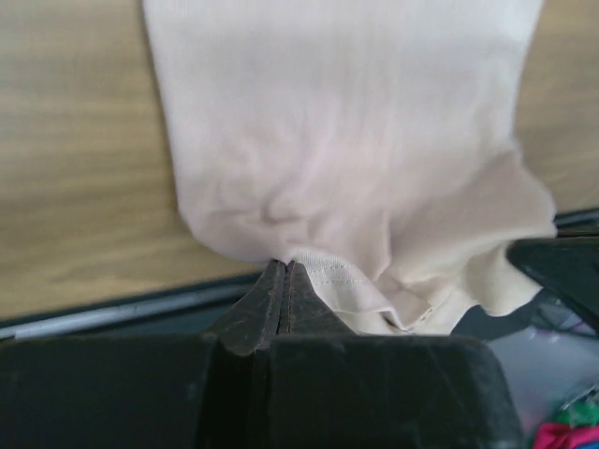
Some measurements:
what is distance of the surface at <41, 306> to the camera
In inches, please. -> 7.1 inches
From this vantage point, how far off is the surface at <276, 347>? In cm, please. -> 3.6 centimetres
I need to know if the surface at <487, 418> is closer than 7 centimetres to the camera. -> yes
